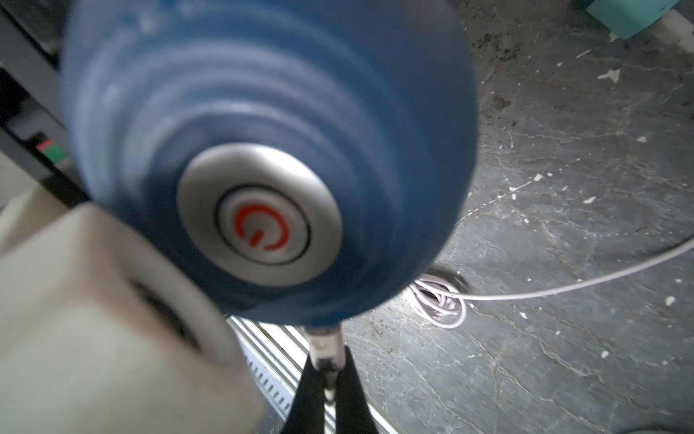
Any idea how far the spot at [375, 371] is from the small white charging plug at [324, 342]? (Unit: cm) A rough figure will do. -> It's about 25 cm.
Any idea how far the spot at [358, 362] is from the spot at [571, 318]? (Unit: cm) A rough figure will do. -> It's about 21 cm.
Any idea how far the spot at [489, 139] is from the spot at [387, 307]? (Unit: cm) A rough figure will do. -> It's about 18 cm.
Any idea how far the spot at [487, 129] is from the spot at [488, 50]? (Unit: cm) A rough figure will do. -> It's about 6 cm.
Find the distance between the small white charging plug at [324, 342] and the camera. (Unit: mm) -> It's roughly 75 mm from the lens.
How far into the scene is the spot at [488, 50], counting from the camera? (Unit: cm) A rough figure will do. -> Maybe 19 cm.
